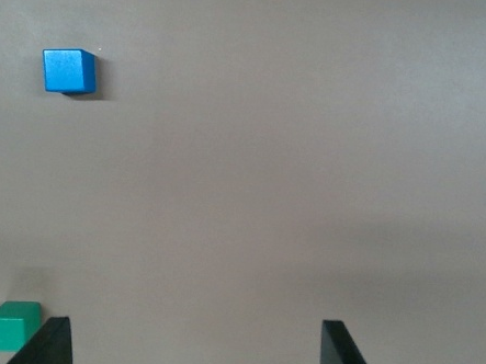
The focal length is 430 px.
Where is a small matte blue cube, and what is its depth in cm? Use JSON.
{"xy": [68, 67], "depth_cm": 51.0}
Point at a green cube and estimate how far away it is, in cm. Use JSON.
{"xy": [14, 321], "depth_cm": 55.9}
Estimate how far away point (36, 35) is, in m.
0.550
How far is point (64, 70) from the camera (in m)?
0.511
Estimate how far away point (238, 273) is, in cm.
60.8
